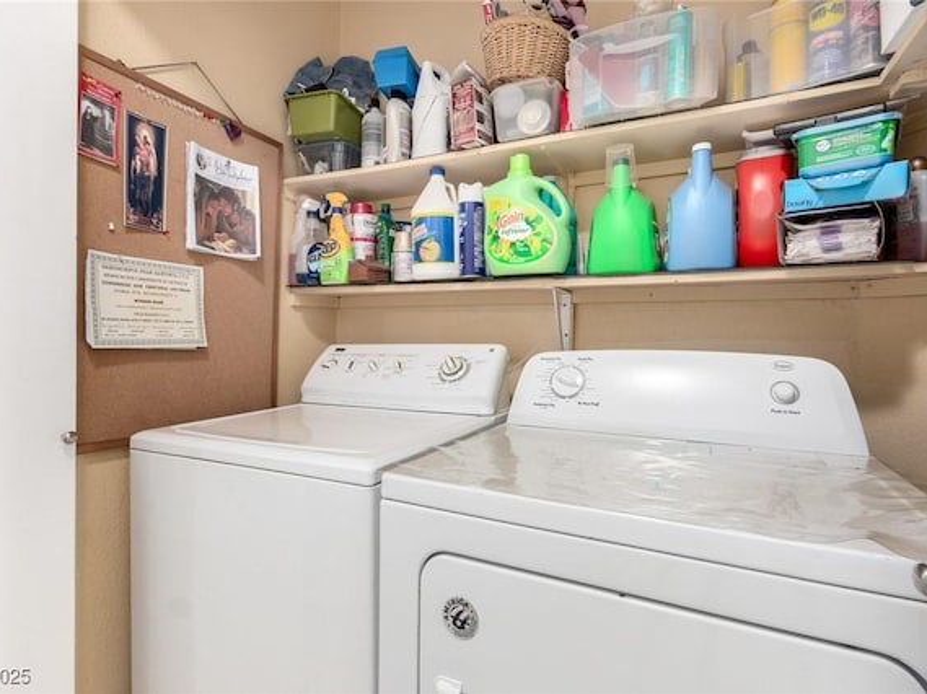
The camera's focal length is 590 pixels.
The green detergent bottle at pixel (623, 222) less wide than 0.24 m? -> yes
Tell me if the small bottle at pixel (435, 230) is wider than 0.07 m. -> yes
Estimate the distance from the camera to the green detergent bottle at pixel (623, 222). A rough figure will do. -> 1.3 m
